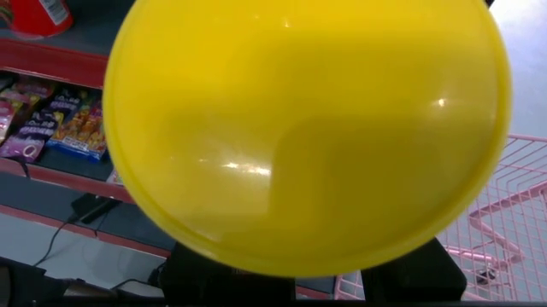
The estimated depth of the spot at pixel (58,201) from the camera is 1073 millimeters.
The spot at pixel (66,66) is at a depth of 335 millimeters.
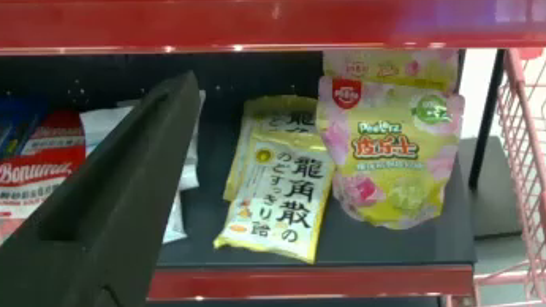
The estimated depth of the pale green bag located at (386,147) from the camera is 614 millimeters.
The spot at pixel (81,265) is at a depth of 80 millimeters.
